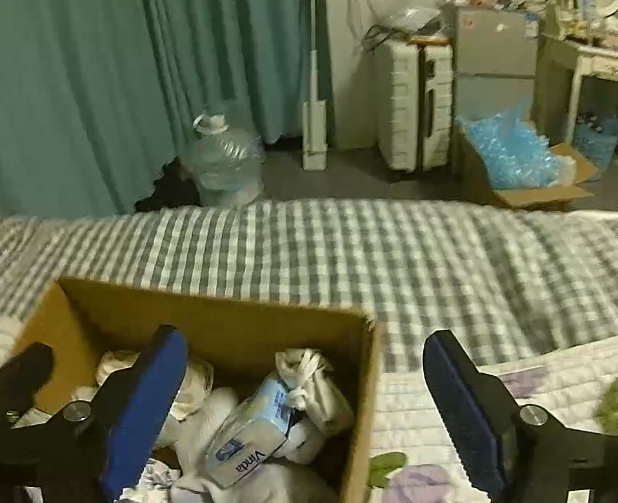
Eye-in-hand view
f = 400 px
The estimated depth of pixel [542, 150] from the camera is 124 cm.
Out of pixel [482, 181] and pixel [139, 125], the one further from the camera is pixel [139, 125].
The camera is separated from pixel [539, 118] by 170 cm.
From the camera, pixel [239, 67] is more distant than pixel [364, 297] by 155 cm.
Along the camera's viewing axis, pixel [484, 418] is 8 cm out.
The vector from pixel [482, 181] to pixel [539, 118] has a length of 75 cm.
